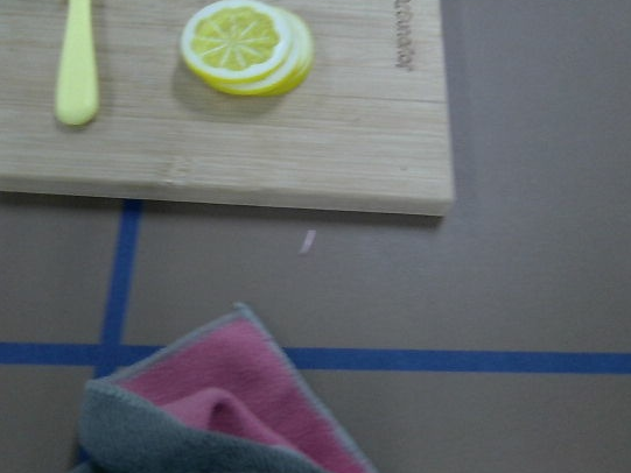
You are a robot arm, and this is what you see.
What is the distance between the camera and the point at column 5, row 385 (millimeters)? Close to 241 millimeters.
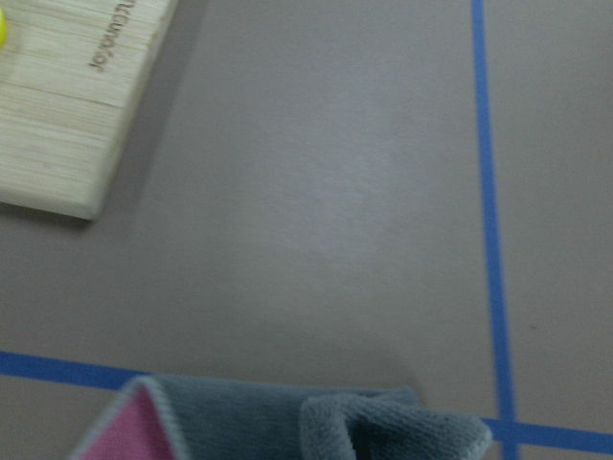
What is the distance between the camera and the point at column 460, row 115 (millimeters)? Close to 309 millimeters.
